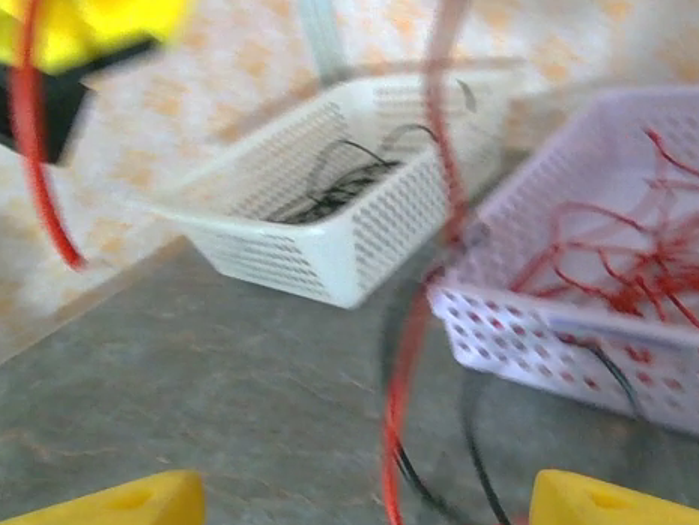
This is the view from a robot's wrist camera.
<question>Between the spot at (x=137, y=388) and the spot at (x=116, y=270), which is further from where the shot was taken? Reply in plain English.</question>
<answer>It's the spot at (x=116, y=270).</answer>
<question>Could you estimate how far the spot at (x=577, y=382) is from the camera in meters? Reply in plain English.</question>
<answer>Its depth is about 0.344 metres.</answer>
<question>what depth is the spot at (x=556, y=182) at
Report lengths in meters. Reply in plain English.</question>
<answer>Roughly 0.505 metres from the viewpoint.</answer>
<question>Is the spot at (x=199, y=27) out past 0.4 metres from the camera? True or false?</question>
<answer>True</answer>
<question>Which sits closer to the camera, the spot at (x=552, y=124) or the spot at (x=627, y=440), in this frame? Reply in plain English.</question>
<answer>The spot at (x=627, y=440) is closer to the camera.</answer>
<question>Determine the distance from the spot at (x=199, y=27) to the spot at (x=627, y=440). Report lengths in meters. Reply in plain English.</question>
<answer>0.685 metres</answer>
